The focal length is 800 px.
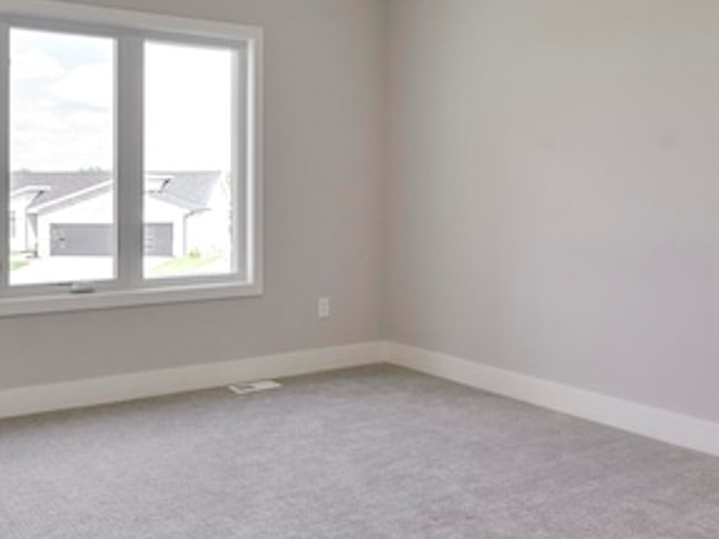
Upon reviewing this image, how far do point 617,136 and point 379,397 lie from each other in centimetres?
182

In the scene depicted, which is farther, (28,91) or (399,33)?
(399,33)

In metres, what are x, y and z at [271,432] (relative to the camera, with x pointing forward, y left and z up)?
(3.77, 0.42, -0.75)

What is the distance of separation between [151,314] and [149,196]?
2.16ft

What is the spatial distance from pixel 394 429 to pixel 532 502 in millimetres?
935

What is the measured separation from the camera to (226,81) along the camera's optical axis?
4630 mm

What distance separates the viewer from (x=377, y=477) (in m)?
3.26

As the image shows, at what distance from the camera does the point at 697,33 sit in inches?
141

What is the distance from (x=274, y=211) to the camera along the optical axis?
4788mm

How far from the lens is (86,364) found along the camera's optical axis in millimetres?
4141

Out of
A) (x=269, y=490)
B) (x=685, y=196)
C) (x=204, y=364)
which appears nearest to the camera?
(x=269, y=490)

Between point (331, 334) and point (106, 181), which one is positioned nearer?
point (106, 181)

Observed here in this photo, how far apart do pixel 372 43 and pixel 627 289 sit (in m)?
2.25

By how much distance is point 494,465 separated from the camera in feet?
11.3

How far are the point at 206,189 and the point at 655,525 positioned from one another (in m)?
2.89

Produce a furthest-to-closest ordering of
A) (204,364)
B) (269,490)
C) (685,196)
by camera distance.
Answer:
(204,364) > (685,196) > (269,490)

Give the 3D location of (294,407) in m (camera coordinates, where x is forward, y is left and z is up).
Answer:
(4.20, 0.35, -0.70)

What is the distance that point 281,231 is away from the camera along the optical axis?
15.8 ft

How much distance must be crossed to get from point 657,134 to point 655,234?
1.51 ft

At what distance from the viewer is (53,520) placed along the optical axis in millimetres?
2736

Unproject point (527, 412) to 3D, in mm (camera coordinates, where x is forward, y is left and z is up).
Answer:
(4227, -824, -704)

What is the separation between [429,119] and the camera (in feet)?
16.1

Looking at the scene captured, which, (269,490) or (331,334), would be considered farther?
(331,334)
